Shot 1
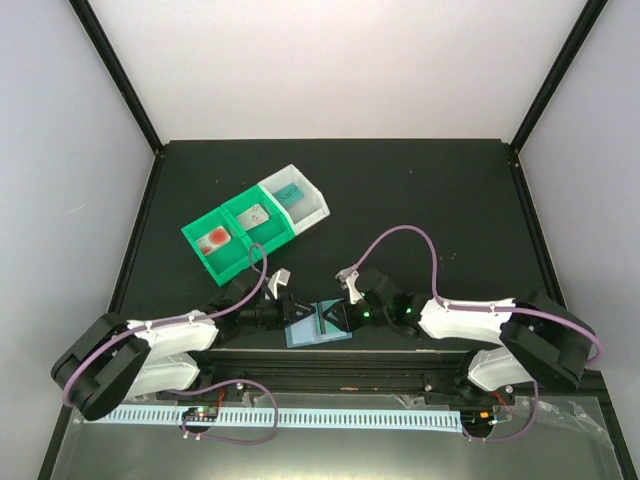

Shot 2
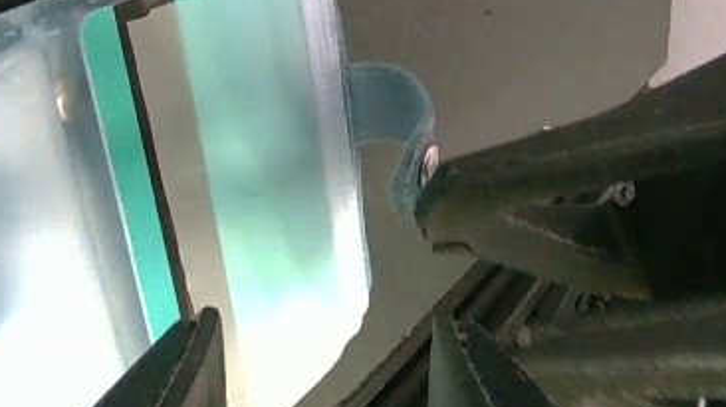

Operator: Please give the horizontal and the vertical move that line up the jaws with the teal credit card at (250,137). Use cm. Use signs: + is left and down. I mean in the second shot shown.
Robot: (1.5, -0.1)
